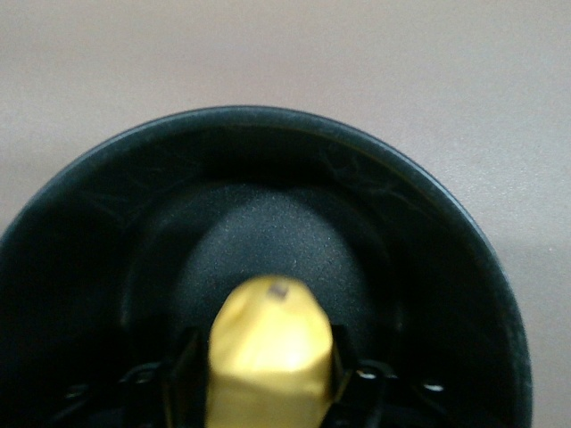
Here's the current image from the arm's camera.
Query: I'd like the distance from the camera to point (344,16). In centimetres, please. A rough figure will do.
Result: Approx. 19 cm
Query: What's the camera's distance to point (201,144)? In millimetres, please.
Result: Approx. 112 mm
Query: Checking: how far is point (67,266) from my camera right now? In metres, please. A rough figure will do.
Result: Approx. 0.13 m
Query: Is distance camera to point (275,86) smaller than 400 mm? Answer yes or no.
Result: Yes
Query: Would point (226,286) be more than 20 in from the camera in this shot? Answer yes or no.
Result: No
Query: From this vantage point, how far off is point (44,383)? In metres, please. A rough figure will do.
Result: Approx. 0.12 m
